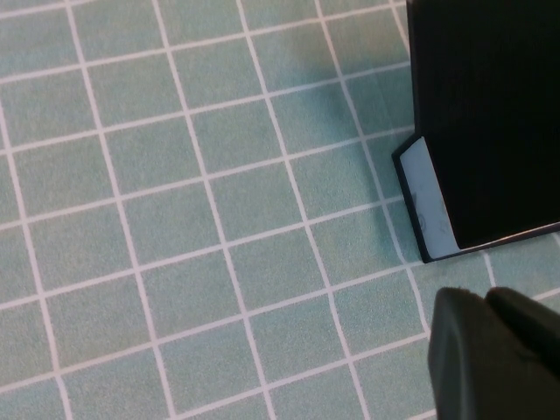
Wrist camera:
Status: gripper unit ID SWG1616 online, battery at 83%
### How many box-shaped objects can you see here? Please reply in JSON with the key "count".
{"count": 1}

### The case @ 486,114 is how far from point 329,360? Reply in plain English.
It comes to 14.6 centimetres.

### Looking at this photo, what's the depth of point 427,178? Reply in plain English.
Point 427,178 sits about 28.2 centimetres away.

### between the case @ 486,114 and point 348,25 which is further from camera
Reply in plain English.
Point 348,25 is more distant.

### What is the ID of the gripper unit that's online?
The gripper unit's ID is SWG1616.

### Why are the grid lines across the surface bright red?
They aren't red; they're whitish.

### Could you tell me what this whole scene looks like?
A pale green surface with a grid of light lines, like tiles, fills most of the view. A black boxy object with a light grey panel on one side sits at the upper right. Part of a dark gripper shows in the bottom right corner.

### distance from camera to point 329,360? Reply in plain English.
Depth: 28.2 centimetres.

